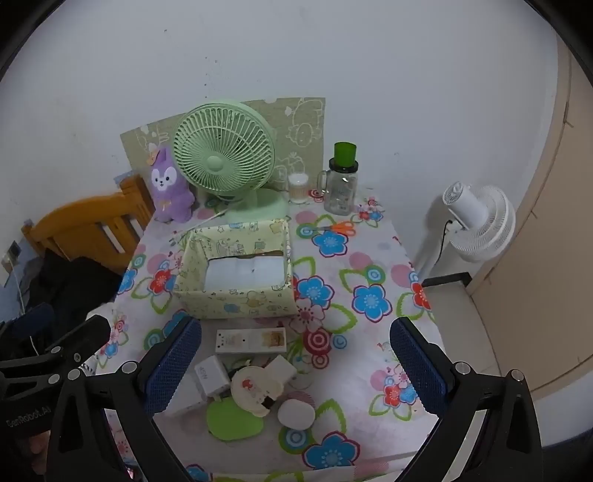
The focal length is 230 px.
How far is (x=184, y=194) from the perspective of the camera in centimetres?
56.4

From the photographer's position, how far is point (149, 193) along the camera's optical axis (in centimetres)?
62.5

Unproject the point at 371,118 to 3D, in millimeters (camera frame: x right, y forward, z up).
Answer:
(213, 528, 377)

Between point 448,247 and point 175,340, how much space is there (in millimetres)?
1265

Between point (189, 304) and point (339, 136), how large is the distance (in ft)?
1.827

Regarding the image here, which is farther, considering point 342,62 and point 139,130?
point 139,130

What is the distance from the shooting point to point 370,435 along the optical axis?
25.4 centimetres

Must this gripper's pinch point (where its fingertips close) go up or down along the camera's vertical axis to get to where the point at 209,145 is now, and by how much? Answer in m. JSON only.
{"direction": "up", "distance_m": 0.229}

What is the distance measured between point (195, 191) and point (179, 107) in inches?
10.77

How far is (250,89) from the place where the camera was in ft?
1.484

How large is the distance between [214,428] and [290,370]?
160 mm

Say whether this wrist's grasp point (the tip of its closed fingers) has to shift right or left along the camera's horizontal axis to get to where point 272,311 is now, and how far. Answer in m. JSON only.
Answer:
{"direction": "left", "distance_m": 0.038}

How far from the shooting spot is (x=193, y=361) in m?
0.345

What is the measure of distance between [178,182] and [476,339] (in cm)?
165.0

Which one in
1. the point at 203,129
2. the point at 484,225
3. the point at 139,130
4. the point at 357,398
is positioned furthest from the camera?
the point at 484,225

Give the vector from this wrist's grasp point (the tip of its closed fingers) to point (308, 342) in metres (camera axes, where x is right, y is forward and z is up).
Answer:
(0.022, 0.242, -0.116)

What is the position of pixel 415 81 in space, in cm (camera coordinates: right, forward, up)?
(33.6, 43.1, 48.0)

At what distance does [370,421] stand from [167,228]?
67.2 centimetres

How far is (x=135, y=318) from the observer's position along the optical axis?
1.304 ft

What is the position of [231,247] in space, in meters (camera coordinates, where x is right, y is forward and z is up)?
(-0.132, 0.460, 0.013)

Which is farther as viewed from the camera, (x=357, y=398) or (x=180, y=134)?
(x=180, y=134)

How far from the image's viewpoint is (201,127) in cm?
33.1

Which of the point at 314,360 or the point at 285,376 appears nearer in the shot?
the point at 285,376

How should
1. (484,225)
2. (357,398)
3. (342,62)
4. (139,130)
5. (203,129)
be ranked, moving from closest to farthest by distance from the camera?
(357,398) < (203,129) < (342,62) < (139,130) < (484,225)

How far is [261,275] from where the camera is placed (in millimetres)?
462

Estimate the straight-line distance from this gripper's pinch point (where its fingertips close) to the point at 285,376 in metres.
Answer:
0.236

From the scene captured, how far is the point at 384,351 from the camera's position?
34.9cm
